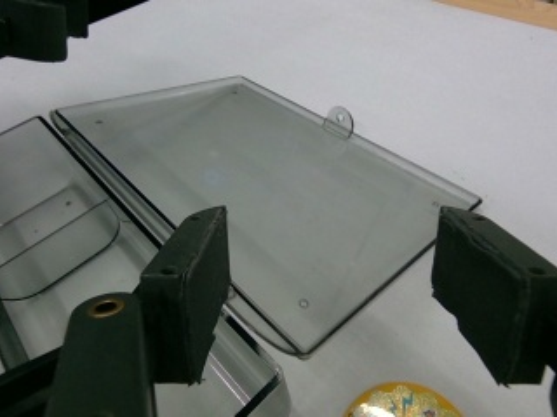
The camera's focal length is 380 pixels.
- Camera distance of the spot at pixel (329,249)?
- Depth: 171 millimetres.
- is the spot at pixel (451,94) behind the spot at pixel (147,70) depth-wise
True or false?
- False
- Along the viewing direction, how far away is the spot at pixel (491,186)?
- The spot at pixel (491,186) sits about 182 millimetres away.
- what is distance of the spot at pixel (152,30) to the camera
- It's roughly 357 millimetres from the lens.
